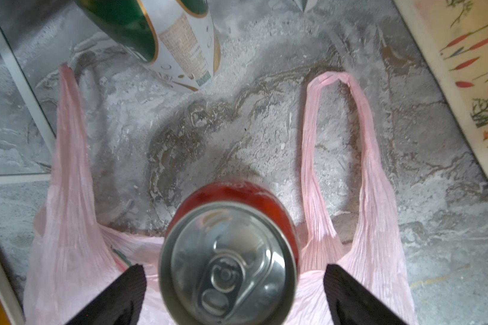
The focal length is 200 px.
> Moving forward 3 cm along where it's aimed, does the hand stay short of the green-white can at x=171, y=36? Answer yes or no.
yes
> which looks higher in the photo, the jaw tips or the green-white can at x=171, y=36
the green-white can at x=171, y=36
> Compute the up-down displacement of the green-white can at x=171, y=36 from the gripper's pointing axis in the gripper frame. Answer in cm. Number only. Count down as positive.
-9.7
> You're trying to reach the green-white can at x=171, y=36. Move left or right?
left
